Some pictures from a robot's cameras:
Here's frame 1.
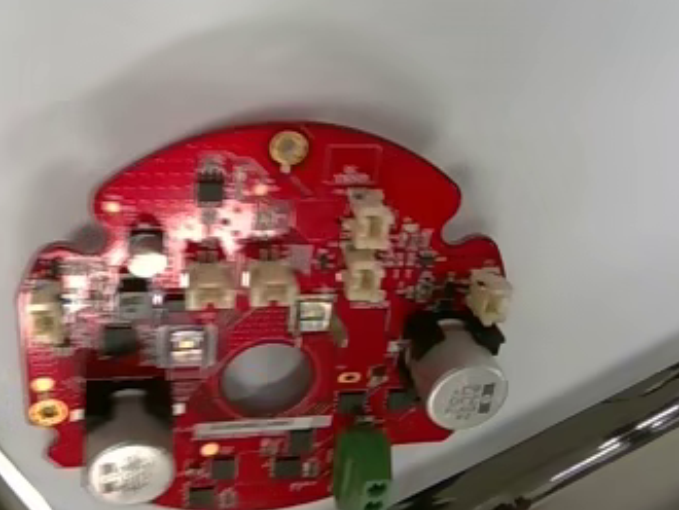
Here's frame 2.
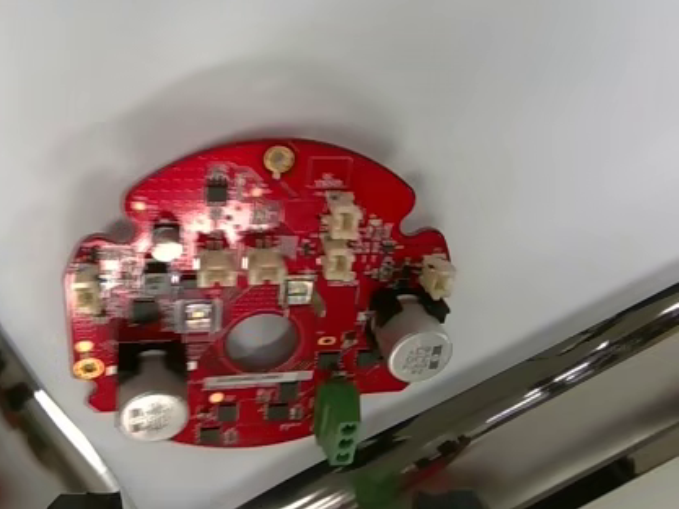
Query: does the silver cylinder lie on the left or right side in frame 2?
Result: Left
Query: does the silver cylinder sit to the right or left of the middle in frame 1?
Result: Left
